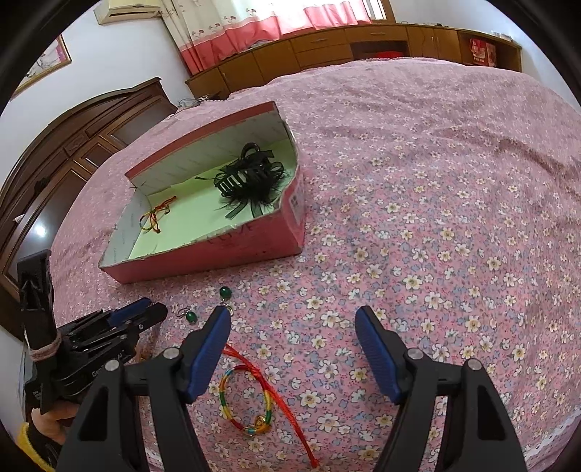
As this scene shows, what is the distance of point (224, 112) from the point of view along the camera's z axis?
0.52 m

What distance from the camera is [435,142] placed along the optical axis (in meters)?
0.19

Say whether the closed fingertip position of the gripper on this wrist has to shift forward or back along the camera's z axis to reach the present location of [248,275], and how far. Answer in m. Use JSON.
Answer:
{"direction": "forward", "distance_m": 0.058}

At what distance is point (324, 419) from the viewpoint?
0.10 m

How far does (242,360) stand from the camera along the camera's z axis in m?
0.14

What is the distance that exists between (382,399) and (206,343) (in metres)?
0.10

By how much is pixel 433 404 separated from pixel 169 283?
24.8 centimetres

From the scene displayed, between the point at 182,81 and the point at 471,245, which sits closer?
the point at 471,245

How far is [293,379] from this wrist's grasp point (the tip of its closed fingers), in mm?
44

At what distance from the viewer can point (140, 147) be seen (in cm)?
67.8

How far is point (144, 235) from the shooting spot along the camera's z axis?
297 millimetres

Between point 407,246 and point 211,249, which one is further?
point 211,249

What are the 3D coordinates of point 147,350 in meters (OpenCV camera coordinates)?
(-0.146, 0.099, 0.175)

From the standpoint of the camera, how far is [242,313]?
0.17 metres

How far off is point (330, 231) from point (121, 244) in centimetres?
30.3

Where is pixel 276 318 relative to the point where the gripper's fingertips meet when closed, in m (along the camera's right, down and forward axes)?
(-0.011, 0.011, 0.024)

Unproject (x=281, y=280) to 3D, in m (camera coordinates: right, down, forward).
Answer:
(-0.007, 0.023, 0.174)

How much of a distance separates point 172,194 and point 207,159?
0.09 m

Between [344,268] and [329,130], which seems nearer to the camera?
[344,268]

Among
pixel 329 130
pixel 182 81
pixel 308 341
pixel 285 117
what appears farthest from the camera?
pixel 182 81

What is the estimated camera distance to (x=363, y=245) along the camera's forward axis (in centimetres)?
16.2

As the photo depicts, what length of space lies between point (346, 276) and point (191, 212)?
0.738ft

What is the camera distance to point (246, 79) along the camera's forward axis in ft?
5.46

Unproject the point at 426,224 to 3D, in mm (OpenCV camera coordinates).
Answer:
(103, -21, 146)

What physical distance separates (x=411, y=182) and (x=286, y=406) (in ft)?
0.66

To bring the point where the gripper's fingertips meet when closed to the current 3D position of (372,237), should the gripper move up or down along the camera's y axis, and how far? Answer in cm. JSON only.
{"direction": "up", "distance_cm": 4.7}

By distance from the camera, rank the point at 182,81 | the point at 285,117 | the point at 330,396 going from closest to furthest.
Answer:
1. the point at 330,396
2. the point at 285,117
3. the point at 182,81
